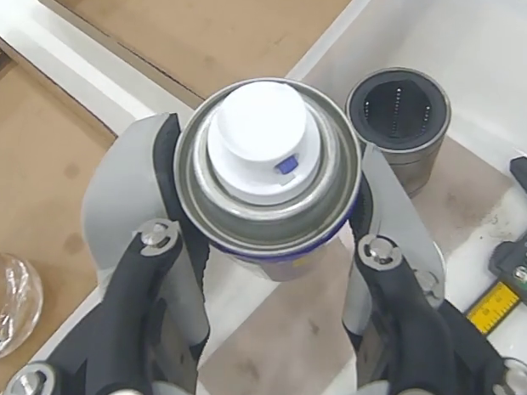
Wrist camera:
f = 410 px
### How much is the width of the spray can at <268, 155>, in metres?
Looks like 0.046 metres.

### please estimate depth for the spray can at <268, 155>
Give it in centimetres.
About 8.4 centimetres from the camera.

